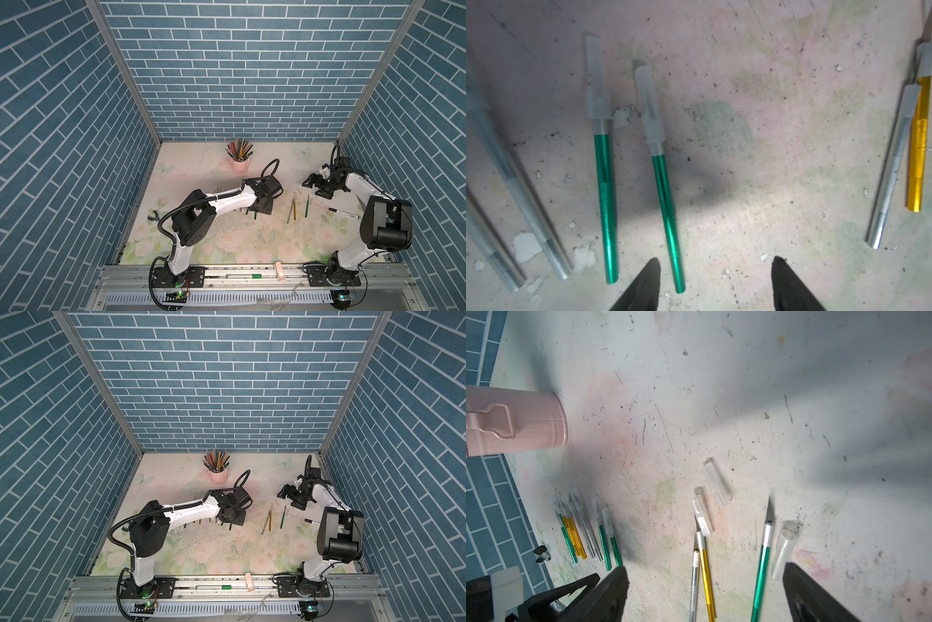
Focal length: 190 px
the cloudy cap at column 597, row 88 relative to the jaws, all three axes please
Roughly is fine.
Left: 6 centimeters, up: 7 centimeters, forward: 4 centimeters
